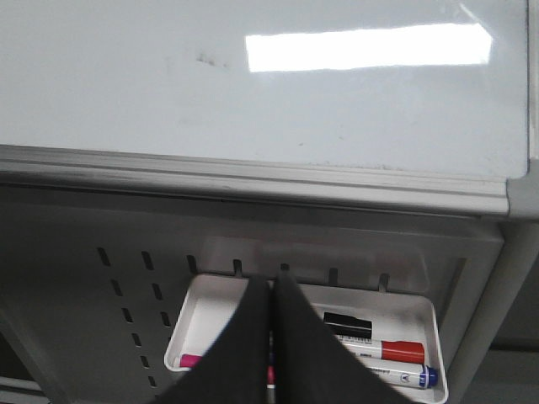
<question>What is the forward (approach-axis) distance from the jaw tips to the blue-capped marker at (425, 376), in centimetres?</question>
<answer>13.7 centimetres</answer>
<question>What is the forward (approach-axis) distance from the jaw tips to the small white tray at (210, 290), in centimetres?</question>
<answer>20.4 centimetres</answer>
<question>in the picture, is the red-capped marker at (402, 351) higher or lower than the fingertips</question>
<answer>lower</answer>
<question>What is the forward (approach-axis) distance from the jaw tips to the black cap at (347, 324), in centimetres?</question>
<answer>17.5 centimetres</answer>
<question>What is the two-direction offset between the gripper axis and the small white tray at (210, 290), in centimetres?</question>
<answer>left by 5.1 centimetres / down by 13.2 centimetres</answer>
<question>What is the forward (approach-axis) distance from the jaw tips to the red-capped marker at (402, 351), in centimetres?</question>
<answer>15.4 centimetres</answer>
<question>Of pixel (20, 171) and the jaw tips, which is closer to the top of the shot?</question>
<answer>pixel (20, 171)</answer>
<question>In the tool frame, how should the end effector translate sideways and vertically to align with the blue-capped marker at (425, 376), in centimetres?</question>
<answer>right by 11.3 centimetres / down by 16.1 centimetres</answer>
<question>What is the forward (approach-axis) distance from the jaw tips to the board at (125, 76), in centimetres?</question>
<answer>15.9 centimetres</answer>
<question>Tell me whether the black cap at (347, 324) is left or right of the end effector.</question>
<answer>right</answer>
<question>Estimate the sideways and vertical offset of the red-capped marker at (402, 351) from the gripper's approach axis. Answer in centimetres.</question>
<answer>right by 10.1 centimetres / down by 15.3 centimetres</answer>
